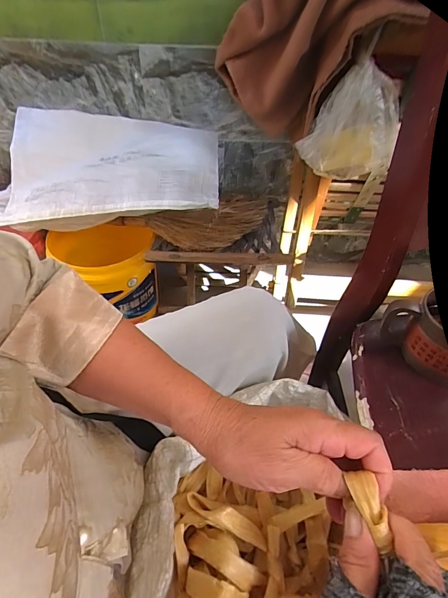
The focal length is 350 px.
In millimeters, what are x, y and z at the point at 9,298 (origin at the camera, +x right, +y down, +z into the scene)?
(-144, 0, 238)

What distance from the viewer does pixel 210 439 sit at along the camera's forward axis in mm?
241

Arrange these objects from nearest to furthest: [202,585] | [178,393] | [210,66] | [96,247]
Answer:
[178,393], [202,585], [210,66], [96,247]

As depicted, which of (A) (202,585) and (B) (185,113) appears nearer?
(A) (202,585)

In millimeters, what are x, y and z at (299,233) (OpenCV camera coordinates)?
(180, -155, 840)

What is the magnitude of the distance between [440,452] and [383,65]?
2.118ft

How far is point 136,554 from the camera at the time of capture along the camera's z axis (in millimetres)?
364

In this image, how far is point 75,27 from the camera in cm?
79.4

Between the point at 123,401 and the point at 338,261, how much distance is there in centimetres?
107.8

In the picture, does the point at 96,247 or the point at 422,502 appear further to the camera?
the point at 96,247

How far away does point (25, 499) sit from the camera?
0.14m

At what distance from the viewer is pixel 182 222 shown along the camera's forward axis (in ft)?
2.73

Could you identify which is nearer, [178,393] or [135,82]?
[178,393]

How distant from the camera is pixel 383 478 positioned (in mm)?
227

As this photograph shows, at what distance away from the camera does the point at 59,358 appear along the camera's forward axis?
27.7cm

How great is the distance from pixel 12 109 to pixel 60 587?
3.451 feet

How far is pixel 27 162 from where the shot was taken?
0.84 metres

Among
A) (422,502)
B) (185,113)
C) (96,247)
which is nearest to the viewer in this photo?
(422,502)

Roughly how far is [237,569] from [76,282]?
0.35m

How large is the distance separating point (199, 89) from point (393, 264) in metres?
0.68

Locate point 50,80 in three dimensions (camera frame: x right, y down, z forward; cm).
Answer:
(-41.2, -51.9, 84.4)

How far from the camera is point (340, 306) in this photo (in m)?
0.54

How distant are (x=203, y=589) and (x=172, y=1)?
100.1 cm
